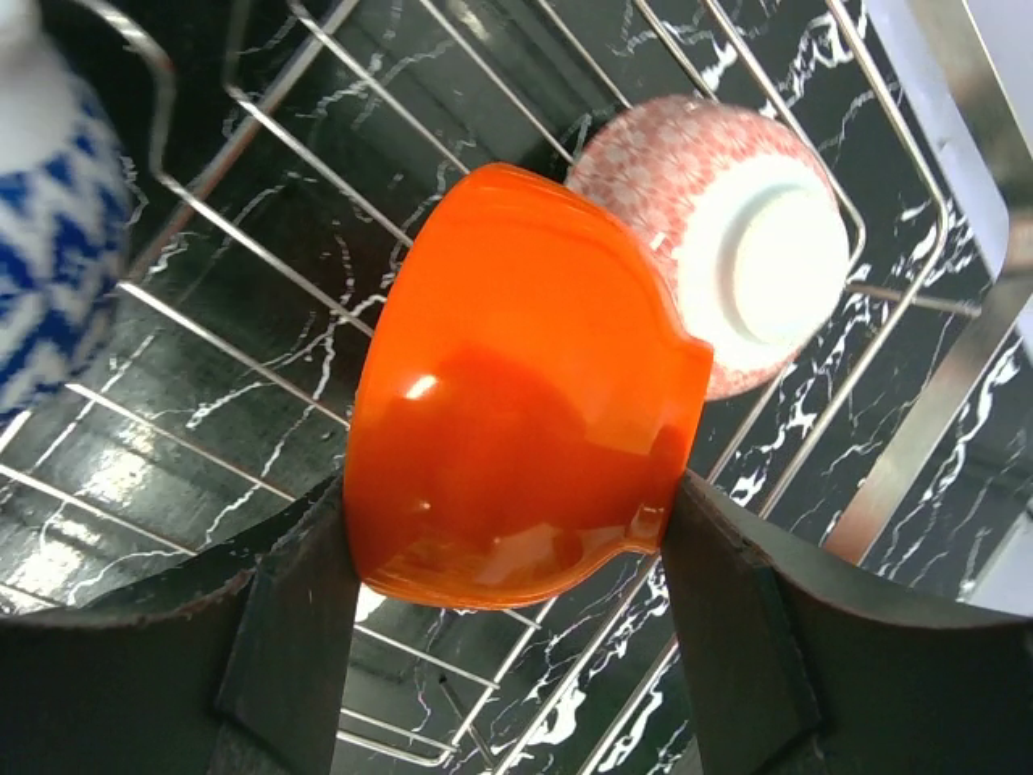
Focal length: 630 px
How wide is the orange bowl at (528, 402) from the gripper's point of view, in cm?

That'd be about 6.4 cm.

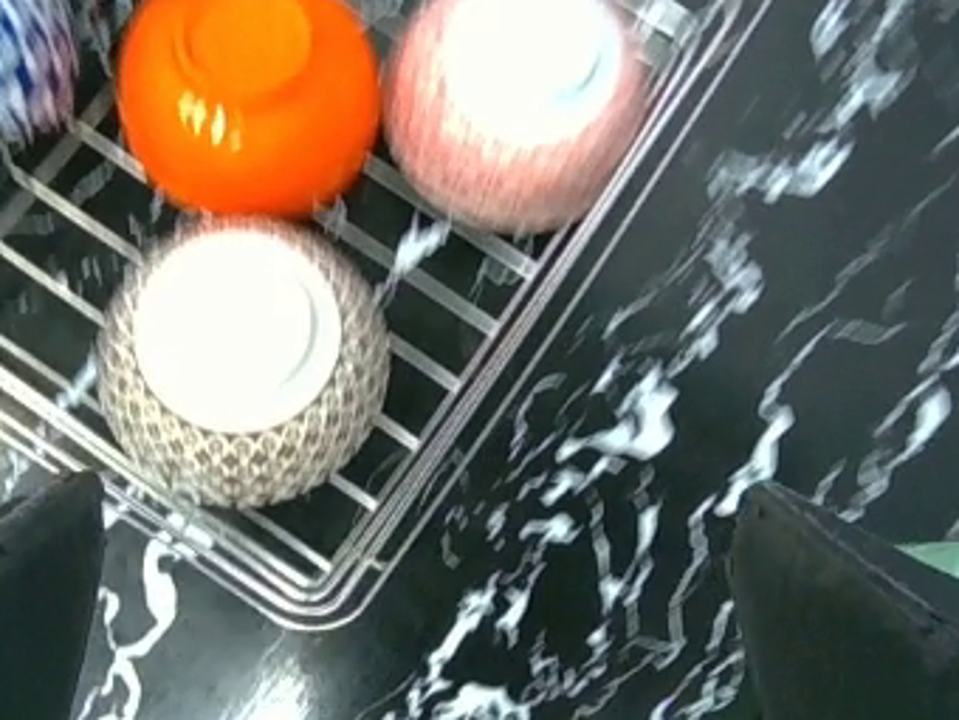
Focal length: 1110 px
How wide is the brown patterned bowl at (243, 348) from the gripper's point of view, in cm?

That'd be about 10.9 cm.

